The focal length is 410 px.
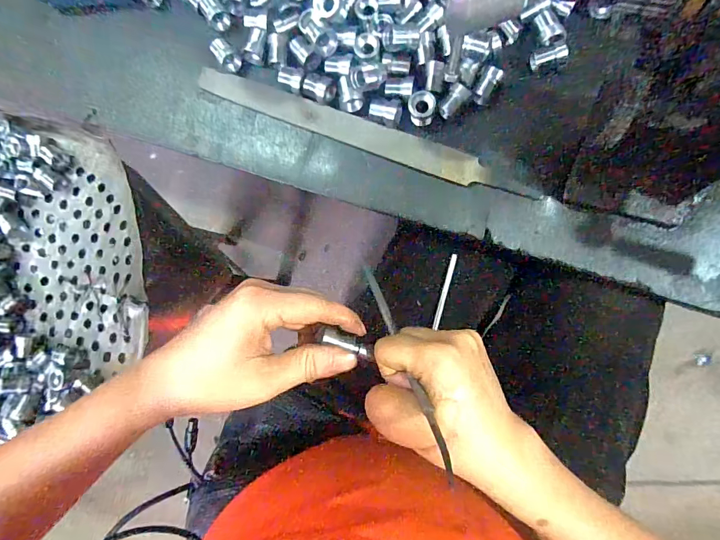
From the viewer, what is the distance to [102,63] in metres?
0.378

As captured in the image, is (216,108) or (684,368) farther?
(684,368)

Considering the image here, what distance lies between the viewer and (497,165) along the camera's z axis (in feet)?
1.036

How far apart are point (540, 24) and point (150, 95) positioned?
1.089 feet

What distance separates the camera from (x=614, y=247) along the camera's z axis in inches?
12.27

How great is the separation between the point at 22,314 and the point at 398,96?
1.479ft

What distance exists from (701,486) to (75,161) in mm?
1257

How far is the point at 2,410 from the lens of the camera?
0.410m

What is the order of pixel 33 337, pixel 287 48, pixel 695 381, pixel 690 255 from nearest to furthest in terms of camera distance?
1. pixel 690 255
2. pixel 287 48
3. pixel 33 337
4. pixel 695 381

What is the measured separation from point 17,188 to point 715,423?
4.055ft

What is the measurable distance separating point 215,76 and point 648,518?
1185mm

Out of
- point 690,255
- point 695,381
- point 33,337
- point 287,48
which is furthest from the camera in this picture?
point 695,381

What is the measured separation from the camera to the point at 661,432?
0.904m

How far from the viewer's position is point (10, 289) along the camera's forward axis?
0.448m

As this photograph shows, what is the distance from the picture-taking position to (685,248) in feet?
0.986

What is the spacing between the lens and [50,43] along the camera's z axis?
0.386 m

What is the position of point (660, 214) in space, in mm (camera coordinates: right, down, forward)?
(220, -40, 301)

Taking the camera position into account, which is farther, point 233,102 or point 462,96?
point 233,102

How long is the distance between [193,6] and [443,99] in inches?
9.24

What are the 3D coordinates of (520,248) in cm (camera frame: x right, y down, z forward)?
(12.5, -1.7, 31.9)

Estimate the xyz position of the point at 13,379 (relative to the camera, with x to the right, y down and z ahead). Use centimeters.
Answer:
(-34.9, 11.1, 41.4)

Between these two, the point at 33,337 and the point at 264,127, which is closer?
the point at 264,127

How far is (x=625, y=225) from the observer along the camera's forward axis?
0.308m
